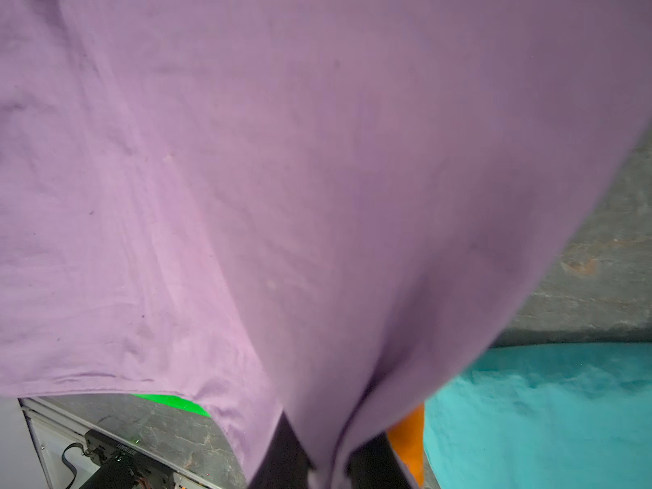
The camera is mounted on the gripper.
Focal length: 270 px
What is the depth value of the spot at column 135, row 157 (centimetres)?
21.4 cm
Tell me how far into the scene the spot at column 413, row 52 sits, measured from the camera. (Unit: centimetres)
18.0 cm
Pick the farther one: the spot at column 150, row 272 or the spot at column 429, row 98.
the spot at column 150, row 272
Tell me the distance between the camera and the spot at column 266, row 35. (Unit: centimetres)
18.7 cm
Is the spot at column 499, row 73 farther from the camera than the spot at column 45, row 254, or is it the other way around?
the spot at column 45, row 254
Any idea how far the spot at column 135, row 157 is from the spot at column 45, row 254 (centimetres)?
15.1 cm
Quick check: how far is the spot at column 413, row 52 from the spot at column 266, row 35 (centimetres)?
10.0 cm
